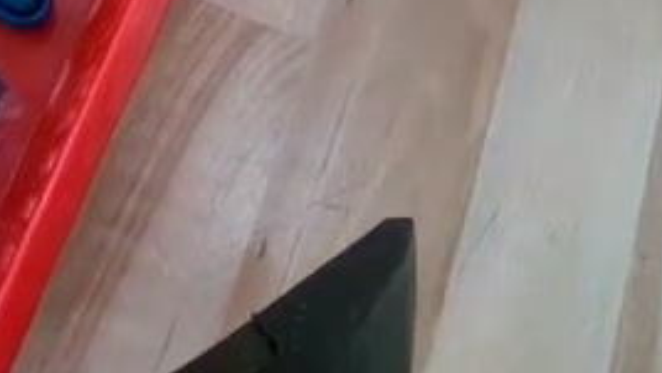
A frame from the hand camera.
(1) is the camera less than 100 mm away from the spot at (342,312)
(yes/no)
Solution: yes
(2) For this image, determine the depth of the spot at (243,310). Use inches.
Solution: That's 6.6 in.
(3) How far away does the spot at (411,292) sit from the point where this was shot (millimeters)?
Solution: I'd estimate 102 mm.
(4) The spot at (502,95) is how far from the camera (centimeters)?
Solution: That's 18.3 cm.
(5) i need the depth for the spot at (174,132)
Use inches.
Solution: Depth: 6.6 in.
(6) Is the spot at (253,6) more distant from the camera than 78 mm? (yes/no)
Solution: yes
